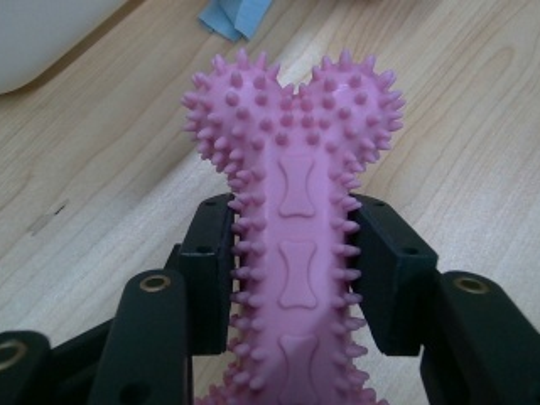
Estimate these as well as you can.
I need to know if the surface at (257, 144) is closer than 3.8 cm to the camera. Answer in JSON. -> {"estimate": false}
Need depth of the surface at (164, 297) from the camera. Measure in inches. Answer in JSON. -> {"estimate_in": 2.6}
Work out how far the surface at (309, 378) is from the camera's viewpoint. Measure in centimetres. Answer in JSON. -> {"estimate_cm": 7.5}
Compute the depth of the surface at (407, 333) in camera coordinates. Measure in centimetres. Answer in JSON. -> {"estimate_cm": 7.7}
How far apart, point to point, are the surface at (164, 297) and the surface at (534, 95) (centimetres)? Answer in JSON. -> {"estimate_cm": 18.7}
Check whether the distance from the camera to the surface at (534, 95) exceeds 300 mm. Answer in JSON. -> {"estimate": false}
